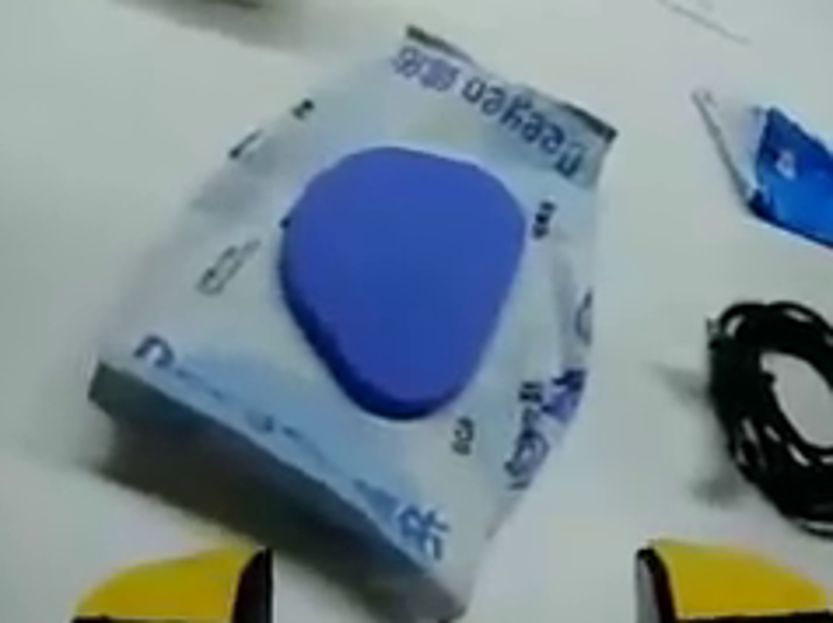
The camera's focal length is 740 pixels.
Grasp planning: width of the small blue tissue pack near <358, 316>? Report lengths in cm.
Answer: About 13.1 cm.
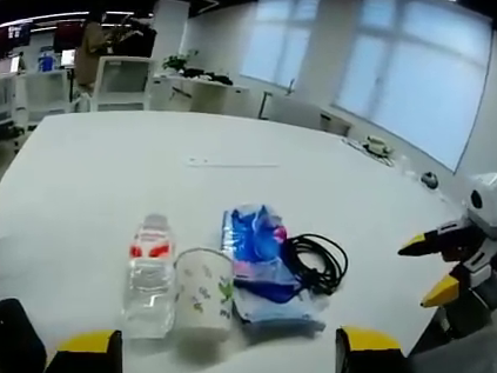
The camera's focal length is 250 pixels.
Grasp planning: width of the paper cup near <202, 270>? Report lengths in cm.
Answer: About 5.4 cm.
